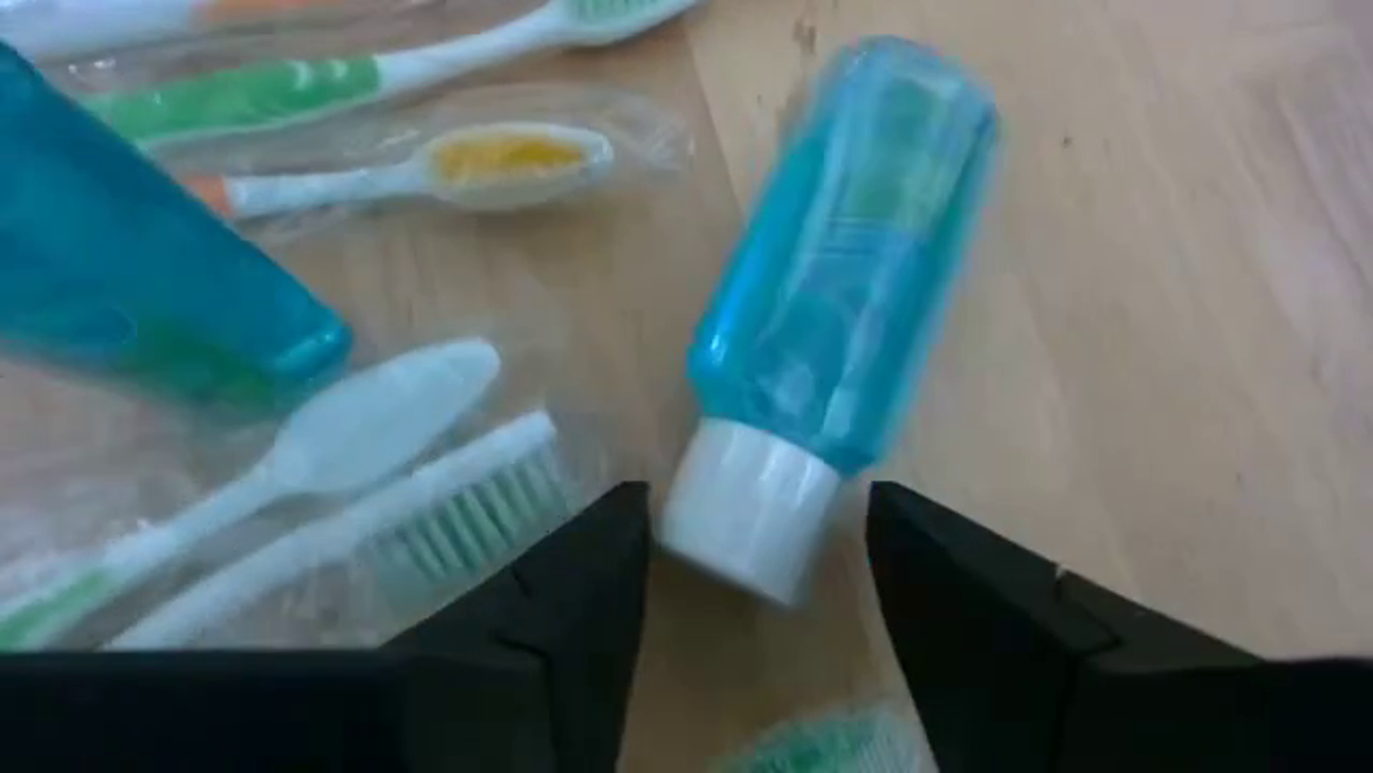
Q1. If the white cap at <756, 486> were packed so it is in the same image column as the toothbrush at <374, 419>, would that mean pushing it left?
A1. Yes.

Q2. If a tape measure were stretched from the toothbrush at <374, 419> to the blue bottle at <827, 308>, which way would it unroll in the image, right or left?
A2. Right.

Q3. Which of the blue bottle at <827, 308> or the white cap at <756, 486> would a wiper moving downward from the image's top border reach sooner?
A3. The blue bottle.

